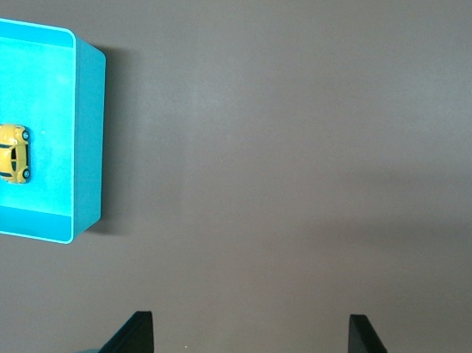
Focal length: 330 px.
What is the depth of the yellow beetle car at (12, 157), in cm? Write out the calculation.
Actual size: about 10.2 cm
Edges: (12, 124), (12, 182)
Size in the image = 182 - 124 = 58 px
Distance = focal length * actual size / size in the image = 330 * 10.2 / 58 = 58.0 cm
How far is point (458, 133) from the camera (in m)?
0.568
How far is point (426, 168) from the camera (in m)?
0.583
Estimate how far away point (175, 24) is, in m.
0.545
